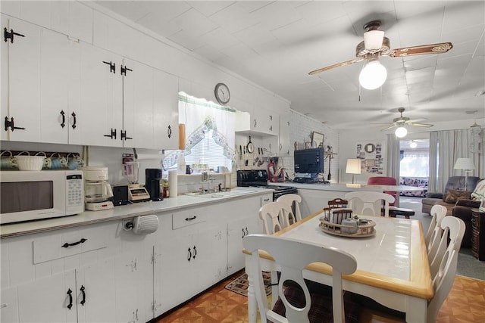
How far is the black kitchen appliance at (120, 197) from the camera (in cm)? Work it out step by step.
Edge pixels: (120, 185), (120, 205)
Actual size ≈ 16.9 cm
Apparent size = 205 − 185 = 20 px
Focal length ≈ 240 px
Distance = focal length × actual size / apparent size = 240 × 16.9 / 20 = 202.8 cm
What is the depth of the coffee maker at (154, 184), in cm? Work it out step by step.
Edge pixels: (154, 168), (154, 201)
Actual size ≈ 31.6 cm
Apparent size = 201 − 168 = 33 px
Distance = focal length × actual size / apparent size = 240 × 31.6 / 33 = 229.8 cm
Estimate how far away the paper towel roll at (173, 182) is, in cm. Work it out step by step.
Edge pixels: (172, 170), (173, 197)
Actual size ≈ 29.0 cm
Apparent size = √((173 − 172)² + (197 − 170)²) = 27 px
Distance = focal length × actual size / apparent size = 240 × 29.0 / 27 = 257.8 cm
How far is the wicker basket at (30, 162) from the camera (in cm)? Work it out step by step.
Edge pixels: (14, 157), (46, 158)
Actual size ≈ 19.8 cm
Apparent size = √((46 − 14)² + (158 − 157)²) = 32 px
Distance = focal length × actual size / apparent size = 240 × 19.8 / 32 = 148.5 cm
